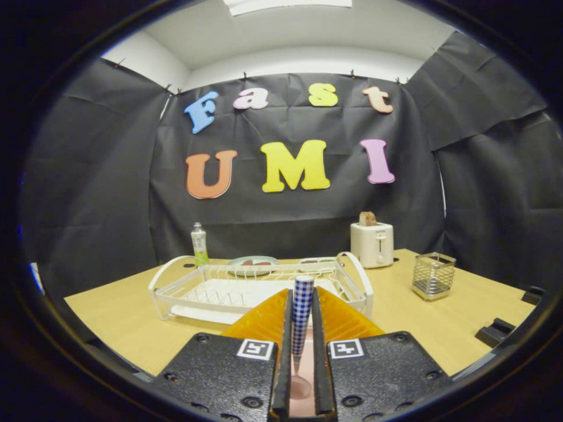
Estimate, in the real 3D scene, the distance from the white dish rack at pixel (x=251, y=287) to the checked-handled spoon at pixel (x=301, y=310).
A: 39.1 cm B: 10.9 cm C: 20.7 cm

A: 39.1 cm

Which object has the greater depth, the white dish rack at pixel (x=251, y=287) or the checked-handled spoon at pixel (x=301, y=310)?
A: the white dish rack B: the checked-handled spoon

A: the white dish rack

Depth of the spot at (x=247, y=184) from the viewer?
A: 590.5 cm B: 320.1 cm C: 173.5 cm D: 94.0 cm

D: 94.0 cm

Relative to the camera, is the spot at (x=381, y=156) farther off than the spot at (x=197, y=243)?
A: No B: Yes

B: Yes

Hey, which is nearer the camera, the spot at (x=321, y=213) or the spot at (x=397, y=257)?
A: the spot at (x=397, y=257) B: the spot at (x=321, y=213)

A: the spot at (x=397, y=257)

